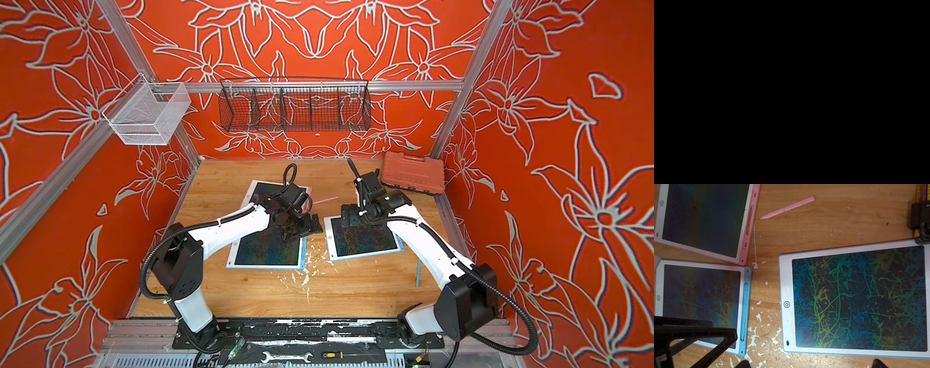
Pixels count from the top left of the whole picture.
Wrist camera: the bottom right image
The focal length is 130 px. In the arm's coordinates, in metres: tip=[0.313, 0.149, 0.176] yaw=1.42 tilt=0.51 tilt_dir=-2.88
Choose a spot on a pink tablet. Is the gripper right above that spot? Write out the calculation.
Pink tablet: pixel (704, 218)
Where the gripper would land: (829, 323)
Gap right in the picture ~ -0.300 m
Gap up in the picture ~ 0.219 m
Picture right, in the arm's axes = (cos(yaw), sin(yaw)) = (cos(1.42), sin(1.42)) = (0.150, 0.989)
Picture up, in the arm's axes = (-sin(yaw), cos(yaw)) = (-0.989, 0.150)
Move = gap right * picture right + gap up * picture up = -0.300 * (0.150, 0.989) + 0.219 * (-0.989, 0.150) = (-0.262, -0.264) m
Target = tip + move = (0.313, 0.149) + (-0.262, -0.264) = (0.051, -0.115) m
Distance to move = sqrt((-0.262)**2 + (-0.264)**2) = 0.372 m
Lined up (within 0.02 m)? 0.372 >= 0.02, so no
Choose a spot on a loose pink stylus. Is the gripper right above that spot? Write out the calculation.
Loose pink stylus: pixel (788, 207)
Where the gripper would land: (829, 323)
Gap right in the picture ~ -0.085 m
Gap up in the picture ~ 0.216 m
Picture right, in the arm's axes = (cos(yaw), sin(yaw)) = (cos(1.42), sin(1.42)) = (0.150, 0.989)
Picture up, in the arm's axes = (-sin(yaw), cos(yaw)) = (-0.989, 0.150)
Move = gap right * picture right + gap up * picture up = -0.085 * (0.150, 0.989) + 0.216 * (-0.989, 0.150) = (-0.226, -0.052) m
Target = tip + move = (0.313, 0.149) + (-0.226, -0.052) = (0.087, 0.097) m
Distance to move = sqrt((-0.226)**2 + (-0.052)**2) = 0.232 m
Lined up (within 0.02 m)? 0.232 >= 0.02, so no
